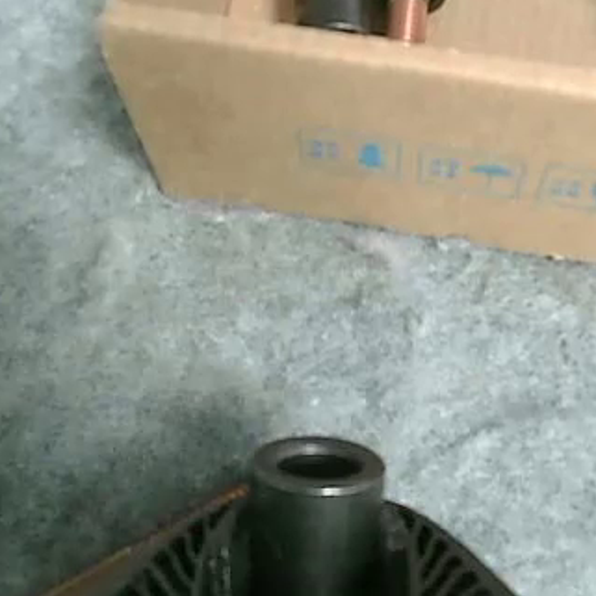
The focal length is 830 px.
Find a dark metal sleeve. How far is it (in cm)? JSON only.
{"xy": [312, 513], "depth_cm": 11.2}
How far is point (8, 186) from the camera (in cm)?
18.3
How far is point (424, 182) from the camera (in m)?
0.16
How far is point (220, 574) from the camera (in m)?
0.11
